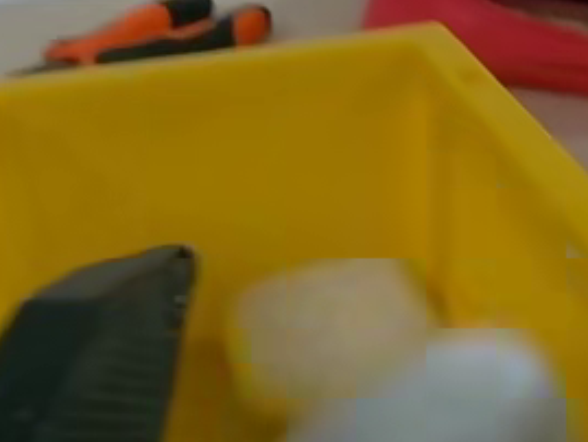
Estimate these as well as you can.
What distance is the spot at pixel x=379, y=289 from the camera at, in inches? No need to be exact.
8 in
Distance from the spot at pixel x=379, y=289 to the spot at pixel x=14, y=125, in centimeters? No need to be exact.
9 cm
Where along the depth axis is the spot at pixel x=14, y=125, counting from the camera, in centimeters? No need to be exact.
21 cm
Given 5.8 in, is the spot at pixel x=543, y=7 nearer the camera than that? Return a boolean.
false
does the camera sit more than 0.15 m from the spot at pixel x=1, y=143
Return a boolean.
true
